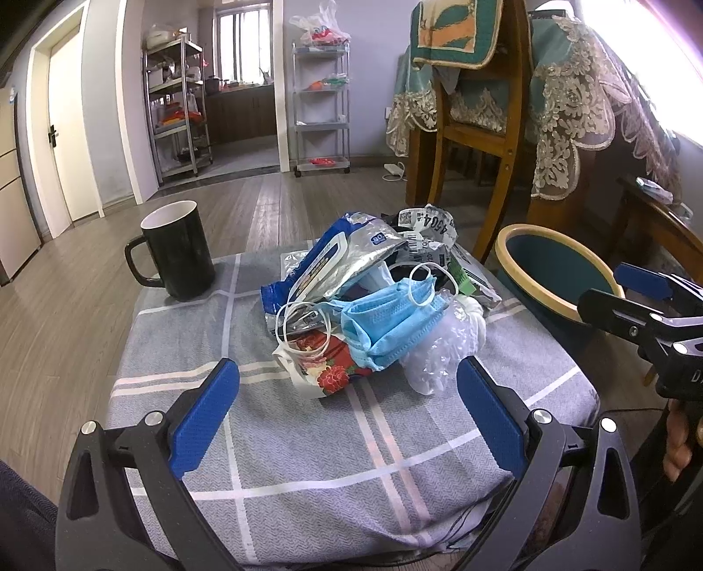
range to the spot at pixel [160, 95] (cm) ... 145.3
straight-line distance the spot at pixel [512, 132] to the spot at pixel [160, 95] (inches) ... 102.2
